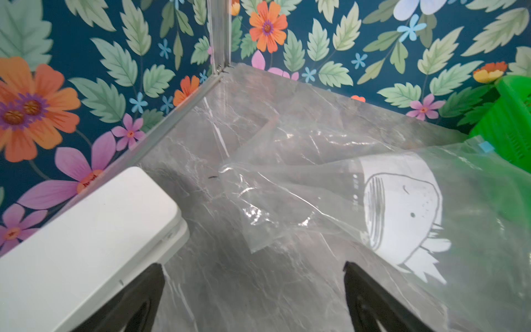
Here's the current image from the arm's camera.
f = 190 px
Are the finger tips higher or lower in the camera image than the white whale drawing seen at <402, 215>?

lower

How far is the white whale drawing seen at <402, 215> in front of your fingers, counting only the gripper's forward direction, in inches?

approx. 2.3 inches

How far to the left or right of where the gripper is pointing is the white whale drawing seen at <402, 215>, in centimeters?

12.3 centimeters right

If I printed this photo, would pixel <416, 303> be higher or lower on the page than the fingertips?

lower

